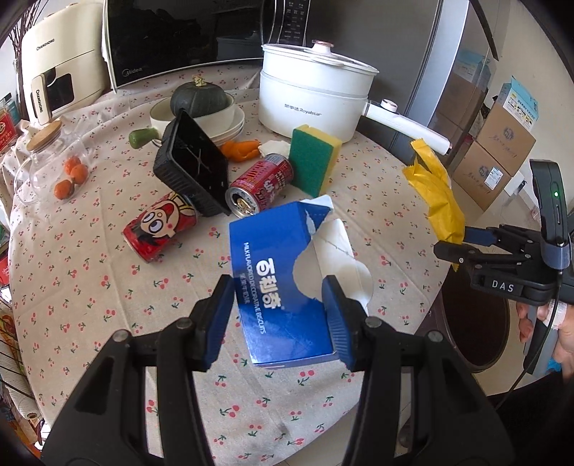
<question>camera to the spot at pixel (125, 284) longer than camera to the spot at pixel (455, 207)? Write 1 for yes and 0 for no.</question>
<answer>1</answer>
<question>42 centimetres — is the spot at pixel (122, 271) closer than that to the camera? Write 1 for yes and 0 for no.</question>
<answer>1</answer>
<question>how far away is the spot at pixel (267, 301) from the camera in this shot</question>
<answer>11.0 centimetres</answer>
<question>Is the spot at pixel (159, 82) less than 10 centimetres from the camera? Write 1 for yes and 0 for no.</question>
<answer>0</answer>
<question>Can you tell how far the spot at pixel (108, 244) is from the camera?</question>
<answer>22.4 centimetres</answer>
<question>How far is the spot at pixel (448, 166) from where the picture was taken?</question>
<answer>103.9 centimetres</answer>
<question>how far away is the spot at pixel (108, 244) from the spot at pixel (455, 207)</question>
<answer>40.4 centimetres</answer>
